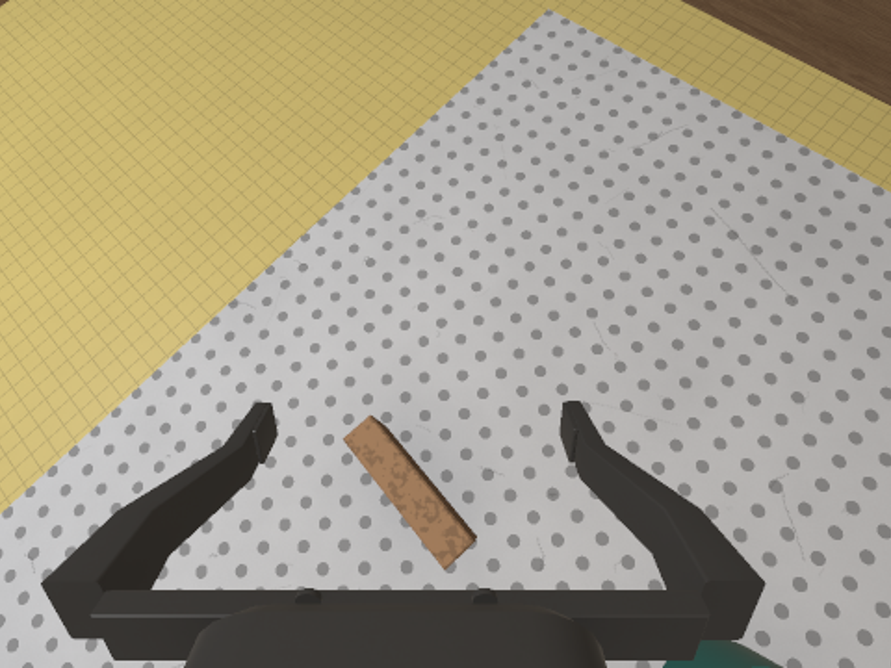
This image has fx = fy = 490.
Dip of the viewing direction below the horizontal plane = 70 deg
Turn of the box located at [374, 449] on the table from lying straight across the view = 49 deg
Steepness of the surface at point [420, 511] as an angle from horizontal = 0 deg
